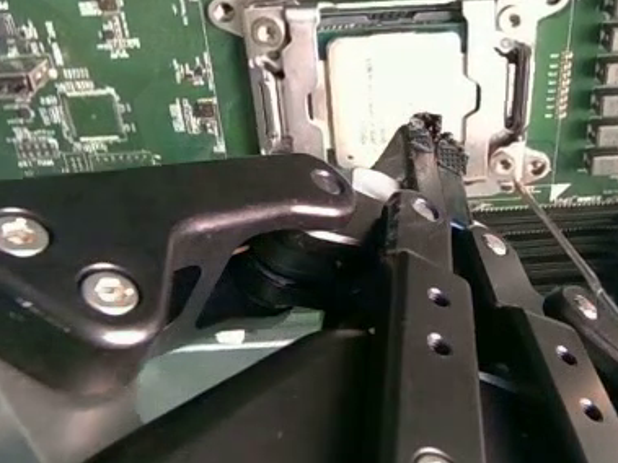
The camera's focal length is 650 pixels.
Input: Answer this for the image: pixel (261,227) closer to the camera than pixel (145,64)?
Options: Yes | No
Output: Yes
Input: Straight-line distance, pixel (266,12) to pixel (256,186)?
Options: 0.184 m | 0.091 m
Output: 0.091 m
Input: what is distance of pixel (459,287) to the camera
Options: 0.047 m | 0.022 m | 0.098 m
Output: 0.098 m
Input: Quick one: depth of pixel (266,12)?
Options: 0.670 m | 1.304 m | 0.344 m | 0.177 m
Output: 0.177 m
